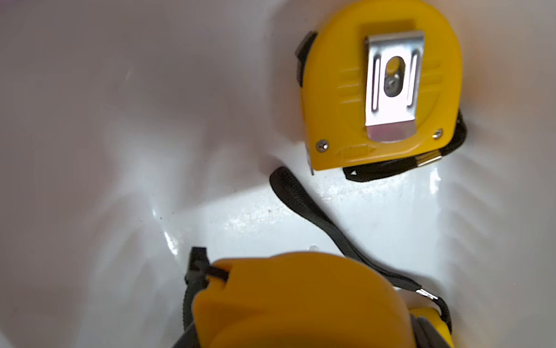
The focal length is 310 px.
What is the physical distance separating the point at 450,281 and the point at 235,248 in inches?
4.83

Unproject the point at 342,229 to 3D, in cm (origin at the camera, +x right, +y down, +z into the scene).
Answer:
(3.3, 2.6, 15.6)

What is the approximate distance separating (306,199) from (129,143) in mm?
77

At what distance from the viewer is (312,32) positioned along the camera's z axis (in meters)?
0.12

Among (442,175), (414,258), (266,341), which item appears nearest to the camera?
(266,341)

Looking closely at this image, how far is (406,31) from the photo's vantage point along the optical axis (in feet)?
0.30

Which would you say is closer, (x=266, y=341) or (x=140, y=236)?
(x=266, y=341)

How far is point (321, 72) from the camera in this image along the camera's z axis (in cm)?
10.1

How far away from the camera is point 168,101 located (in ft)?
0.42

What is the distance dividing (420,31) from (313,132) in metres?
0.05

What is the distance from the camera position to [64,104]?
0.13 metres

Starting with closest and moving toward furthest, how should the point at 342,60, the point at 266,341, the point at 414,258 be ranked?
the point at 266,341
the point at 342,60
the point at 414,258

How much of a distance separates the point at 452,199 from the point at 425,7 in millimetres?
95

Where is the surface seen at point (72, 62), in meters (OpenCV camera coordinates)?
(-0.072, -0.038, 0.121)

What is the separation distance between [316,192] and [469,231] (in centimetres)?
8.2

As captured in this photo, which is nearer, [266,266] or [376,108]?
[266,266]

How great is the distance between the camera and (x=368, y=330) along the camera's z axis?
6.8 cm

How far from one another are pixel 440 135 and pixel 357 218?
5.9 centimetres

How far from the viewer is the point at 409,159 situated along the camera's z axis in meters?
0.12

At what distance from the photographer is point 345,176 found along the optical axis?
0.14 metres

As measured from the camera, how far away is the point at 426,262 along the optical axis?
0.554 ft

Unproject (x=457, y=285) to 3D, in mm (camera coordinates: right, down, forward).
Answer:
(102, 59, 172)

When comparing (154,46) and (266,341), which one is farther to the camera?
(154,46)
